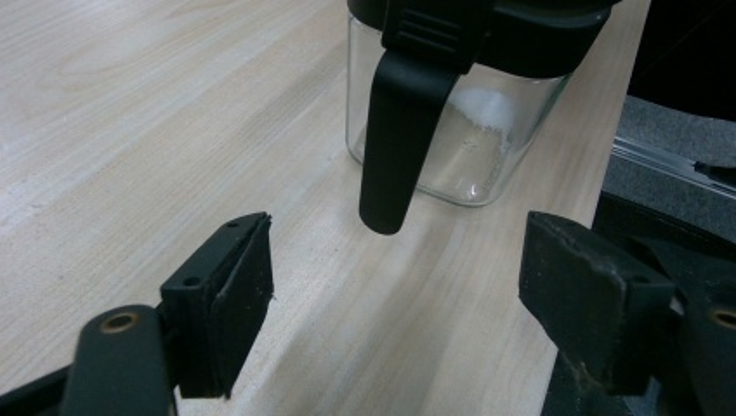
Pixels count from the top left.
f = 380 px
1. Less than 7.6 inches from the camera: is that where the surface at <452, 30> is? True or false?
True
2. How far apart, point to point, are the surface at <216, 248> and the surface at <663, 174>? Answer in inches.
~44.3 inches
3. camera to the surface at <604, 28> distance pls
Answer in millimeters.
258 millimeters.
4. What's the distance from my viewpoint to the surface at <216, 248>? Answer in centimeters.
Its depth is about 7.6 centimeters.
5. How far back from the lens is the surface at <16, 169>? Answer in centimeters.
Depth: 15.6 centimeters.
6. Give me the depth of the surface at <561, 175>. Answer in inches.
6.9 inches from the camera.
